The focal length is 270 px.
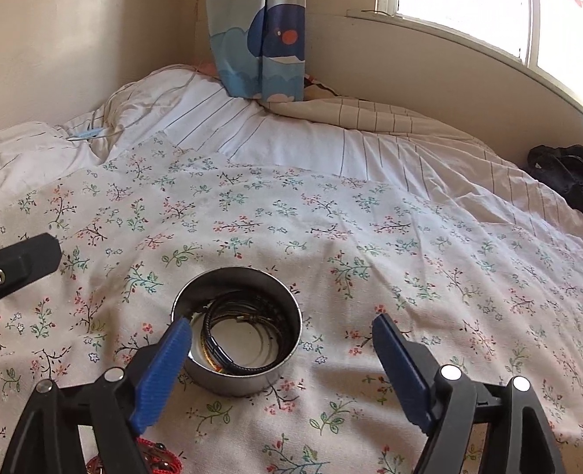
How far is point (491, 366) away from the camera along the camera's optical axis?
0.588 feet

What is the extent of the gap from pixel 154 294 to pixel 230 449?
0.155 m

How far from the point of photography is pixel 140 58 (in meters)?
0.709

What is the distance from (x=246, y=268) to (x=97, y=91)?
0.842 m

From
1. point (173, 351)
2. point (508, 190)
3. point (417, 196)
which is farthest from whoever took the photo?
point (508, 190)

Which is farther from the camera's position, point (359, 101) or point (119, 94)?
point (359, 101)

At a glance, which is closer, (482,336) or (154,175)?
(482,336)

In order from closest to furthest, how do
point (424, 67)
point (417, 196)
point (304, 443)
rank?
point (304, 443)
point (417, 196)
point (424, 67)

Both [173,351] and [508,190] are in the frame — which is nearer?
[173,351]

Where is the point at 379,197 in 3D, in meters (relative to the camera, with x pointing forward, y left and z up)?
(0.445, -0.150, 0.069)

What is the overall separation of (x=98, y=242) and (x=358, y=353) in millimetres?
324

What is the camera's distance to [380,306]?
0.774 feet

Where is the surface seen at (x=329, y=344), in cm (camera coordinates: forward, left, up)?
(22.9, -3.5, -9.6)

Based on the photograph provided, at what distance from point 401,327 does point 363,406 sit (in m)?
0.078

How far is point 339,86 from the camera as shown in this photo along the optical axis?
88.4 centimetres

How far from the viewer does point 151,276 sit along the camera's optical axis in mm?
246

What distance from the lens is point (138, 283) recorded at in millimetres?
230

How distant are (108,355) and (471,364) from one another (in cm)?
32.0

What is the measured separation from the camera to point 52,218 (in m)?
0.281

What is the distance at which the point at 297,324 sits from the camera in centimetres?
20.0

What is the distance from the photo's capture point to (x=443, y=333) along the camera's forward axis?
8.38 inches

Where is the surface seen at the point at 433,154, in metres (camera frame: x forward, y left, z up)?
(0.616, -0.372, 0.218)

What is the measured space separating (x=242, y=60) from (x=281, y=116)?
0.766ft
